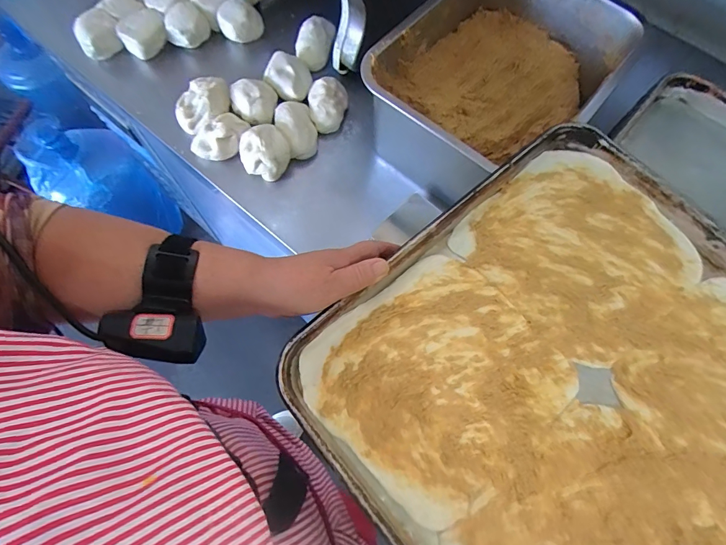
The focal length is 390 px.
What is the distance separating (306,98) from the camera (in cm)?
64.3

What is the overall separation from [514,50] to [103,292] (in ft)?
2.195

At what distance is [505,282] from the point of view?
14.36 inches

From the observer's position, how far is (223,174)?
24.47 inches

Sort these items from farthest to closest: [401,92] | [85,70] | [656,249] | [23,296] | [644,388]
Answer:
[85,70] > [401,92] > [656,249] > [644,388] > [23,296]

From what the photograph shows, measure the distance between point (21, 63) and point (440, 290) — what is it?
1521 mm

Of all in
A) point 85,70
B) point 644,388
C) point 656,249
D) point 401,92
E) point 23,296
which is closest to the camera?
point 23,296

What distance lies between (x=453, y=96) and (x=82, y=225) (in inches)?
19.62

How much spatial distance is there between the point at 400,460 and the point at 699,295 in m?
0.319

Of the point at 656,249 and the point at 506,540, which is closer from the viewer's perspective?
the point at 506,540

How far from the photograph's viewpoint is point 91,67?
67.8 cm

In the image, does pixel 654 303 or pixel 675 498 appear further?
pixel 654 303

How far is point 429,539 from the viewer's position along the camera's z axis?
0.974ft

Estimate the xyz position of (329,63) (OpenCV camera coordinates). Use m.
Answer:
(-0.058, -0.362, 0.678)

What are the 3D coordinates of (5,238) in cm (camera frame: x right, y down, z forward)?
(-25.1, -2.4, 27.5)

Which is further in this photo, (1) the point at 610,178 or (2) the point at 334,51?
(2) the point at 334,51

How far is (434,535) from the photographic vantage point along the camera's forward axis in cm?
29.7

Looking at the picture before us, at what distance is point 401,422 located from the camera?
1.064 ft

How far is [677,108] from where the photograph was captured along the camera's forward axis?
0.488 meters

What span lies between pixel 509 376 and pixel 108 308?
330 mm

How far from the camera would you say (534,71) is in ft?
2.018

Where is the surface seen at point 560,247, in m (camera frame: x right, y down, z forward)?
(0.190, -0.024, 0.378)

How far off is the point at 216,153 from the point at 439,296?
16.66 inches
